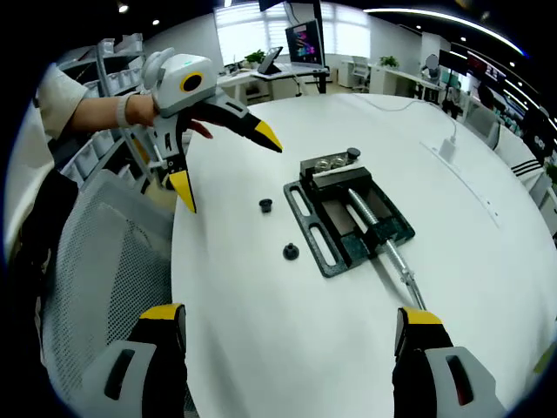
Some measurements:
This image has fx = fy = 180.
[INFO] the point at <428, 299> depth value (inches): 6.0
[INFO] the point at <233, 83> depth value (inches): 60.4
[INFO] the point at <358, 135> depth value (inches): 14.5
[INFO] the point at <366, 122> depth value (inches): 16.4
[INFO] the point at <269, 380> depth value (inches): 5.0
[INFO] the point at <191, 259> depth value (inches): 8.4
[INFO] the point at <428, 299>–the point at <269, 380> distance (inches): 7.5
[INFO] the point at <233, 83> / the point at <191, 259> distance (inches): 82.9
